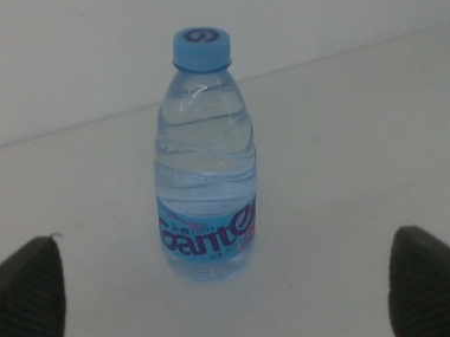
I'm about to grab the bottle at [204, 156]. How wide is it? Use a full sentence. The width across the bottle at [204, 156] works out to 6.0 centimeters.
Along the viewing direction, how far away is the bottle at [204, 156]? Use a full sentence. The estimated depth of the bottle at [204, 156] from the camera is 30.2 centimeters.
